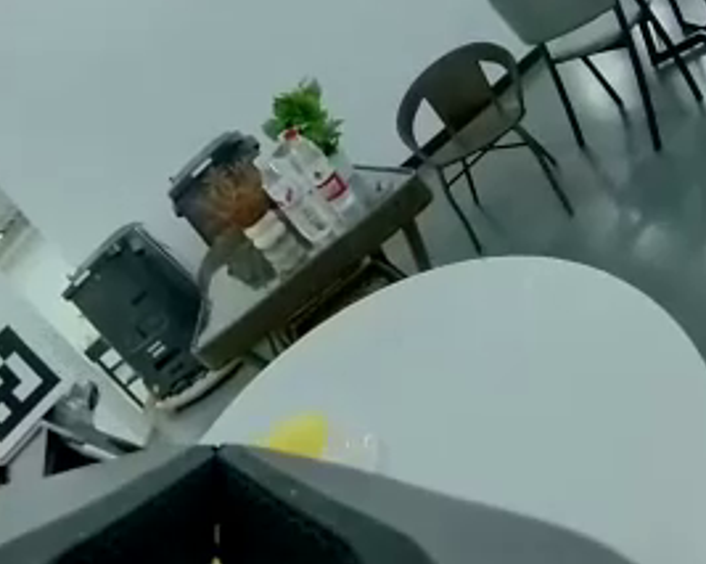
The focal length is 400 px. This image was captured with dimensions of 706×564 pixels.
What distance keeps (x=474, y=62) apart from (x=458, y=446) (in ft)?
5.78

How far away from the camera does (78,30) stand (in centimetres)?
212.6

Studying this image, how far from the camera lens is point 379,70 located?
271.8cm

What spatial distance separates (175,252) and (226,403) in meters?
1.30

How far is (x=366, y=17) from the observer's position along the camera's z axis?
2592mm

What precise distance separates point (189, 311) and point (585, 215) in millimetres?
1966

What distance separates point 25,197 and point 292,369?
10.441ft

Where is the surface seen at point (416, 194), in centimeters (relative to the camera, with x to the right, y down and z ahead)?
(13.6, -17.9, 84.7)

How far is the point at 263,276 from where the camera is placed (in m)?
0.98

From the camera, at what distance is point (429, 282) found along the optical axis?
1.577 feet

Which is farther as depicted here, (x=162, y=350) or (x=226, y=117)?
(x=226, y=117)

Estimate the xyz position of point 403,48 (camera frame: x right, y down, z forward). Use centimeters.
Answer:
(43.6, -165.6, 271.5)

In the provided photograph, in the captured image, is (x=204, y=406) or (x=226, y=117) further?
(x=226, y=117)

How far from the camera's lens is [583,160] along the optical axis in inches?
67.94

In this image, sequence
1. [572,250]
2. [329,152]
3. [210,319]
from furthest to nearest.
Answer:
[572,250] → [329,152] → [210,319]

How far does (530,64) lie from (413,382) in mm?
3405

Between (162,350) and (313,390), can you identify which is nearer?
(313,390)

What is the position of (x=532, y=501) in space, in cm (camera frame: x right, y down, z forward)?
(11.0, 12.6, 22.5)

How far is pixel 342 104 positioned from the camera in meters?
2.73

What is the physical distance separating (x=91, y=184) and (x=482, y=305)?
301.9cm

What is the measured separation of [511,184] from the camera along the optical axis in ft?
6.41

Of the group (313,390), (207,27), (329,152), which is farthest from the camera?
(207,27)

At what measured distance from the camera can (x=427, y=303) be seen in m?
0.45
